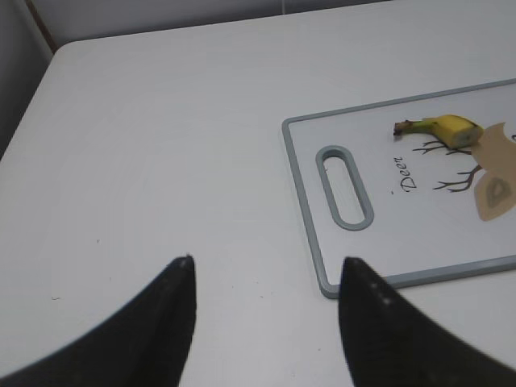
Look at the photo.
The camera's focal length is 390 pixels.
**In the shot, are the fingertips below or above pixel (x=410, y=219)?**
Below.

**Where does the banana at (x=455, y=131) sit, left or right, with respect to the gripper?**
Right.

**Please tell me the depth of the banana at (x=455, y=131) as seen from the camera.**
About 40.4 centimeters.

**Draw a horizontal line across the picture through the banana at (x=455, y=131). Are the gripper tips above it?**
No.

